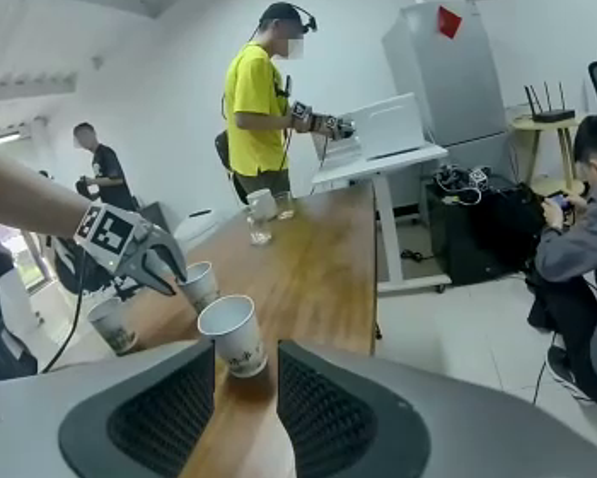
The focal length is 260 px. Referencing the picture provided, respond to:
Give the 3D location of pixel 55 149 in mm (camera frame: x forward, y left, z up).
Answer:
(3152, 4257, 1550)

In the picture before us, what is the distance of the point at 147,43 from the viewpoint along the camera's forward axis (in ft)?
6.799

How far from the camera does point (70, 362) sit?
385mm

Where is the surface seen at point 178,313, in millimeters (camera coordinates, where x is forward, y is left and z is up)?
(490, 244, -159)

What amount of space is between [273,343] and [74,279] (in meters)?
2.202

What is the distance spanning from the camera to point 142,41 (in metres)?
2.075

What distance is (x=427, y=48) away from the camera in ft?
3.992

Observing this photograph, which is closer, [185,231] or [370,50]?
[370,50]

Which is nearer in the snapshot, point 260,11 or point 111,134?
point 260,11

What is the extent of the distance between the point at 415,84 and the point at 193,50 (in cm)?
208.3

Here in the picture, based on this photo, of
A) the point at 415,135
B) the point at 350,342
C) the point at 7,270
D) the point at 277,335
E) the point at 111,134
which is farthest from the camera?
the point at 111,134

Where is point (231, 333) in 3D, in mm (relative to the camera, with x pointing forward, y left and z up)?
(276, 73, -108)

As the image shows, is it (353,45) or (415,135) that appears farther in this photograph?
(353,45)

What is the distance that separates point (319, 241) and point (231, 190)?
2.199 metres

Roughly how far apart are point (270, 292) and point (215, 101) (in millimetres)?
2397

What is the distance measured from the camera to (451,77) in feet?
4.175

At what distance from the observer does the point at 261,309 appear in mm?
442

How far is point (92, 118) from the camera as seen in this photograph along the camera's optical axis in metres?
2.667

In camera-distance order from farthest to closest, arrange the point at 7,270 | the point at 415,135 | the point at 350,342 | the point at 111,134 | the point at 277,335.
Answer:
the point at 111,134 → the point at 7,270 → the point at 415,135 → the point at 277,335 → the point at 350,342

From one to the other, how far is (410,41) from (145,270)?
1708 mm

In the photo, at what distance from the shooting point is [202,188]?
2.702m

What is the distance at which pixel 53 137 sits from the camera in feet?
10.014

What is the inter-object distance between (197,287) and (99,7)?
9.101ft
